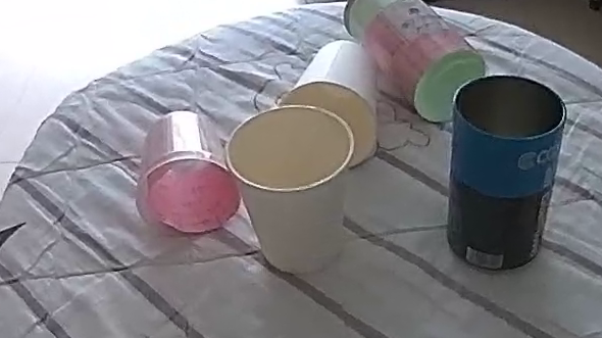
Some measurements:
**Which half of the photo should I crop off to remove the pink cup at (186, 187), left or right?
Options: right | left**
left

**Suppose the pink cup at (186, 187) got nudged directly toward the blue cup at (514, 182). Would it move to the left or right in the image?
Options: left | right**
right

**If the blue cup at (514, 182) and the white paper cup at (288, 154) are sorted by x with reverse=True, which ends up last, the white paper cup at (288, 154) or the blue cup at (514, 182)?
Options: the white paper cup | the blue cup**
the white paper cup

